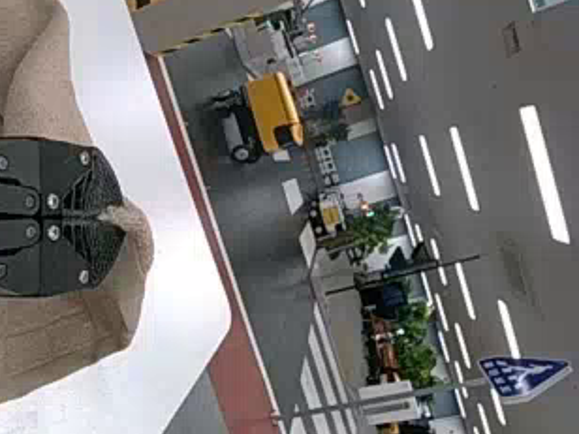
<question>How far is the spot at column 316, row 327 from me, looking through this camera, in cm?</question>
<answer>594.9 centimeters</answer>
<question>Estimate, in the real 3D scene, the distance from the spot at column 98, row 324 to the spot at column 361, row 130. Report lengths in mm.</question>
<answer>13194 millimeters</answer>
